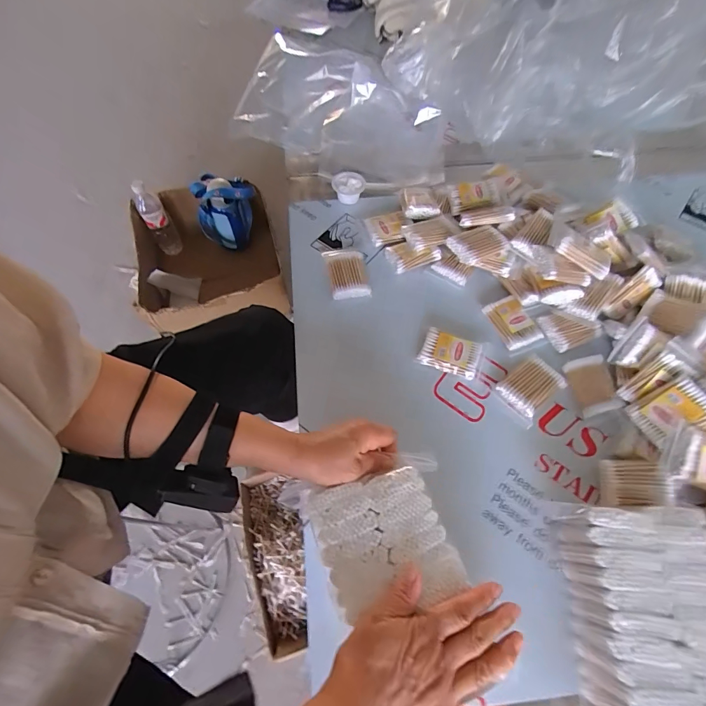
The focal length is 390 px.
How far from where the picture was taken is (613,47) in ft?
1.81

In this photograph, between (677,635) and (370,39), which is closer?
(677,635)

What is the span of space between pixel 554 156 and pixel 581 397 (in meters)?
0.45

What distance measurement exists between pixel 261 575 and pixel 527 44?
3.386ft

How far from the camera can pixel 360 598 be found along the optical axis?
1.101 ft

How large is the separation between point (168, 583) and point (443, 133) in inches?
40.46

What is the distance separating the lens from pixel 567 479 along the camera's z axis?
456mm

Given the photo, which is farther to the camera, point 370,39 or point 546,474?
point 370,39

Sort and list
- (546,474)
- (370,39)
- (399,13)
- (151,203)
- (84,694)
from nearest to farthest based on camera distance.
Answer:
(84,694), (546,474), (399,13), (370,39), (151,203)

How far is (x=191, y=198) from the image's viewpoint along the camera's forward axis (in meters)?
1.05

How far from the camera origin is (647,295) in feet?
1.71

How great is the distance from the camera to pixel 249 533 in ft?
2.58

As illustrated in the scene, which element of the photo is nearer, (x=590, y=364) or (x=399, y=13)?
(x=590, y=364)

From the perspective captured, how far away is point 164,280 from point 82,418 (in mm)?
778

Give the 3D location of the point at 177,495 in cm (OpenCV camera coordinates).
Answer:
(-15.6, 12.7, 34.5)

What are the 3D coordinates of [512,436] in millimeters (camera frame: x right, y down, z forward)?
(195, 102, 473)

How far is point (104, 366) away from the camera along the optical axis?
0.33m

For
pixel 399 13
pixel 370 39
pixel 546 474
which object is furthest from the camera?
pixel 370 39

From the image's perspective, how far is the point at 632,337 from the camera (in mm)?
479

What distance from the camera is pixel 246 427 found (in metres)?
0.37

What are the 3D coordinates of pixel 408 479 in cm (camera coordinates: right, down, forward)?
(5.5, 12.5, 38.2)

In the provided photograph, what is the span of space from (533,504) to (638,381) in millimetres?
197

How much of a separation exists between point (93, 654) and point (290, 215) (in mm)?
587
